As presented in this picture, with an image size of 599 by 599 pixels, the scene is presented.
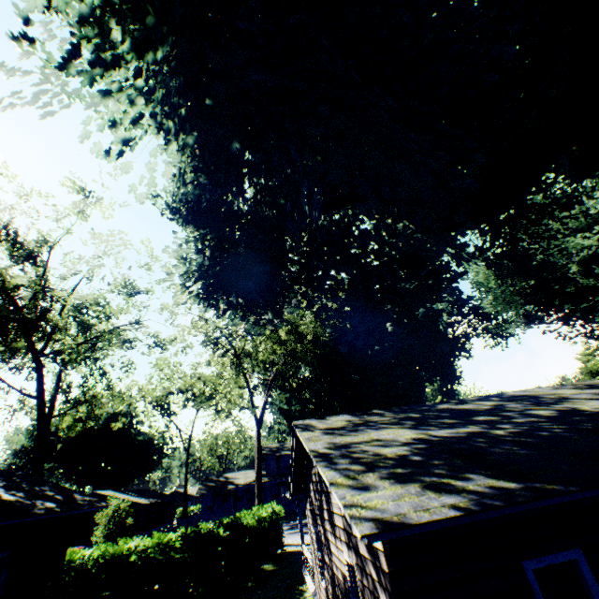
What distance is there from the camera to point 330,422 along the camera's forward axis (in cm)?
939

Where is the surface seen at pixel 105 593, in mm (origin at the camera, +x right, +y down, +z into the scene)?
(-4519, 6849, 6969)

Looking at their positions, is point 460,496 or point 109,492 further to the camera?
point 109,492

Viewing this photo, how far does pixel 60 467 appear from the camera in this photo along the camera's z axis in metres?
55.1

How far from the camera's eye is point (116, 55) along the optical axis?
4.68 metres

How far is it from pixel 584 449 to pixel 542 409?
351cm

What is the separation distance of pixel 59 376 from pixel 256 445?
55.1 ft

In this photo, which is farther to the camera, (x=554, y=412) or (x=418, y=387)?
(x=418, y=387)

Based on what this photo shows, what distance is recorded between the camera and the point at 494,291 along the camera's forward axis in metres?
30.4

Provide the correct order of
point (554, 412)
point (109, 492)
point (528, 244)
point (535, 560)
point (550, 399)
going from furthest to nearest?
point (109, 492) > point (528, 244) > point (550, 399) > point (554, 412) > point (535, 560)

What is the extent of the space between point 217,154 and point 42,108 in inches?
159

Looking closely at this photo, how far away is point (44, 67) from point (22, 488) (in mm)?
15837

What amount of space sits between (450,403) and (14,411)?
88.4 feet

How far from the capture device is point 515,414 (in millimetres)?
7984

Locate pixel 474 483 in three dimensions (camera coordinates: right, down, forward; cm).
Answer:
(254, 268, 436)

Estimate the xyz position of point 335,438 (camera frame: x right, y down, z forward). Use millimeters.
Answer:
(906, 3493, 7527)

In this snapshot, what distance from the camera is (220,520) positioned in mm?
13617

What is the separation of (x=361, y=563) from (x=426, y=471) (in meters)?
2.32

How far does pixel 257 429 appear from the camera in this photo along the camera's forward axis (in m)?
28.3

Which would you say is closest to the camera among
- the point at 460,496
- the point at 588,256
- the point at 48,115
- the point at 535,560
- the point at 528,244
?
the point at 460,496

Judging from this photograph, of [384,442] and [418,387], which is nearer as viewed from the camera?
[384,442]

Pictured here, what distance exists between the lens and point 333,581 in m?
8.23

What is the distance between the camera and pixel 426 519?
11.7ft
